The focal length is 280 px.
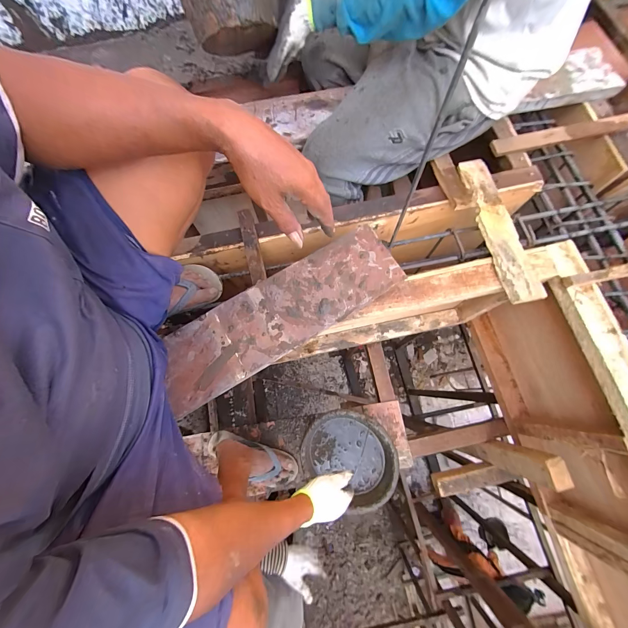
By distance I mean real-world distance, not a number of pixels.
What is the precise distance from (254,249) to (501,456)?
891 mm

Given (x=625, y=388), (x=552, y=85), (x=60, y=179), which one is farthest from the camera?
(x=552, y=85)

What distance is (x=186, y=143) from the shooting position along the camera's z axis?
28.2 cm

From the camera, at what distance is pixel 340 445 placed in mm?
776

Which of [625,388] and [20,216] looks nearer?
[20,216]

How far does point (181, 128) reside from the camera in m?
0.269

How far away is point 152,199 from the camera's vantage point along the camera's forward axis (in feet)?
1.159

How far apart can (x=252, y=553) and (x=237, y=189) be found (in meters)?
1.215

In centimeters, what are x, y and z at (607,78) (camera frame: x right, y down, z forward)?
(72.2, -58.0, 68.5)

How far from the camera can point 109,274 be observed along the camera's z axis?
0.357 m

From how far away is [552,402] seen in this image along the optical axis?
761 mm

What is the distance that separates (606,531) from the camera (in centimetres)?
63.8

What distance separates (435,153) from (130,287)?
677mm

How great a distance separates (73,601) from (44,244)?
267mm

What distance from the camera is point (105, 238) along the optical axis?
1.116 ft

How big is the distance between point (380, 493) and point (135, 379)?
0.645 m

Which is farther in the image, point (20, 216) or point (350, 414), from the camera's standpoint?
point (350, 414)

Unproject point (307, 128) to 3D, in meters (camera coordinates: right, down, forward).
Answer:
(-0.016, -0.457, 0.685)

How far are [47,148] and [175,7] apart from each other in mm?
939

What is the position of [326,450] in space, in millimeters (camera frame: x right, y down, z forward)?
(35, 378, 771)

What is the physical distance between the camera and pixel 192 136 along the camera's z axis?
0.902 ft

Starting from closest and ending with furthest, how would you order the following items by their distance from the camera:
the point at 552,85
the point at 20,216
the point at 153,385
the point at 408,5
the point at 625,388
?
the point at 20,216, the point at 153,385, the point at 408,5, the point at 625,388, the point at 552,85

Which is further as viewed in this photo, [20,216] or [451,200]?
[451,200]
